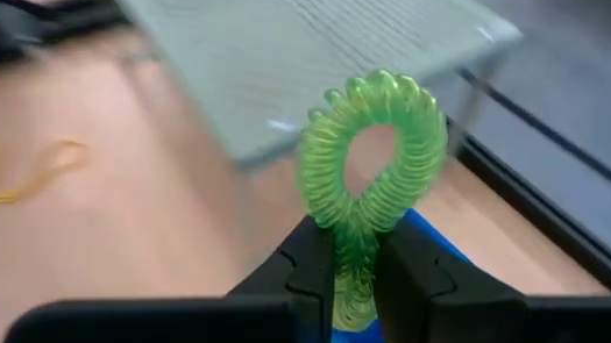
What is the distance between the camera and point [200, 87]? Measure in m.
0.210m
Distance of point [98, 21] relative to point [318, 56]? Measure in m.
0.382m
Does point [318, 56] appear closer to the camera than point [346, 222] in this picture? True or false?
false
